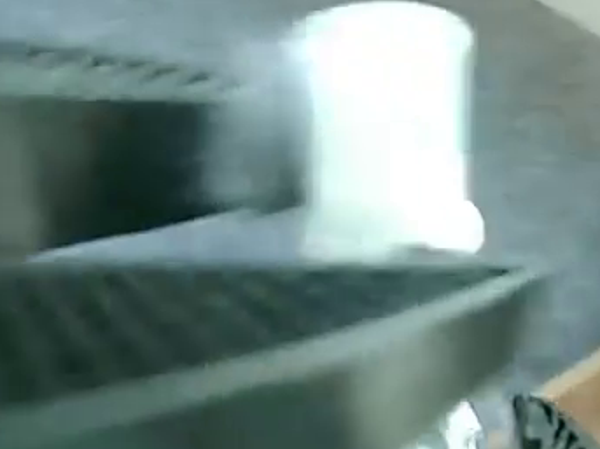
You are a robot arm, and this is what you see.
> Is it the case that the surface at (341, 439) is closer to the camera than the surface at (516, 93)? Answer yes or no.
yes
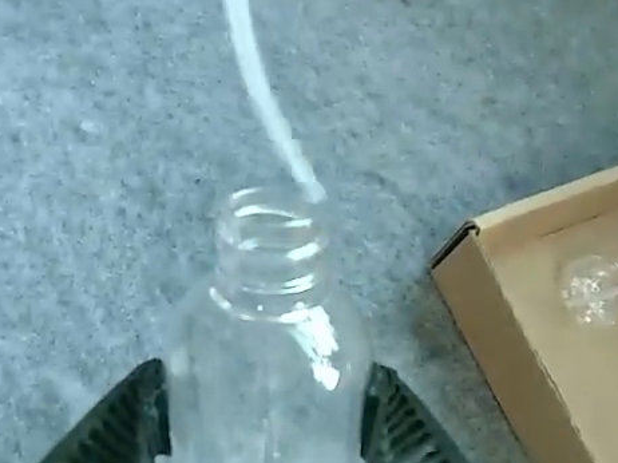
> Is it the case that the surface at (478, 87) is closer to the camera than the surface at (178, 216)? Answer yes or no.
no
